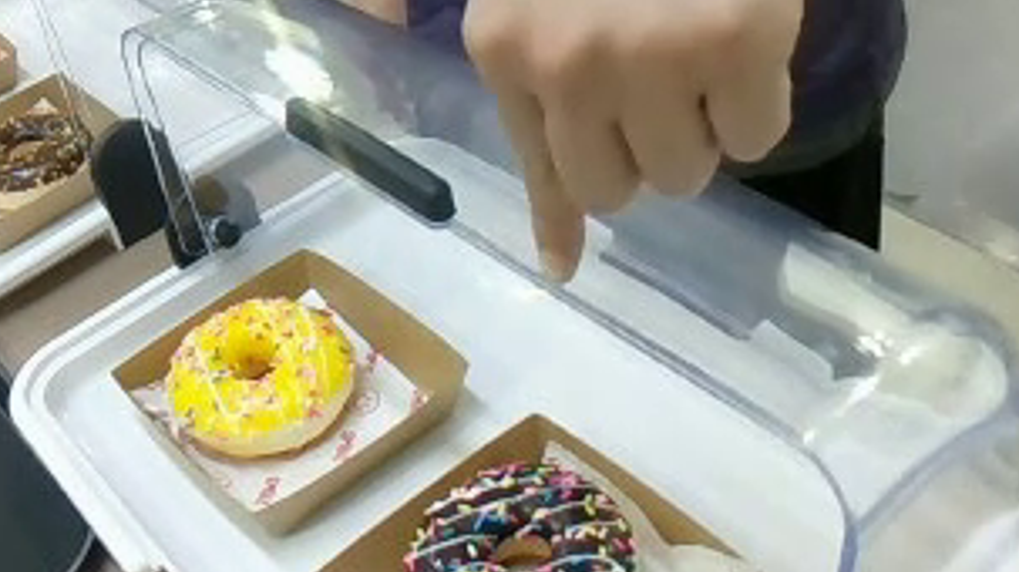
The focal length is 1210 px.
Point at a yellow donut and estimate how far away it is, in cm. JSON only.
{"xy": [257, 381], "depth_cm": 58.3}
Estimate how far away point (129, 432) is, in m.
0.617
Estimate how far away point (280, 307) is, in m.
0.614
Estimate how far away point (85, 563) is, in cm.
56.5
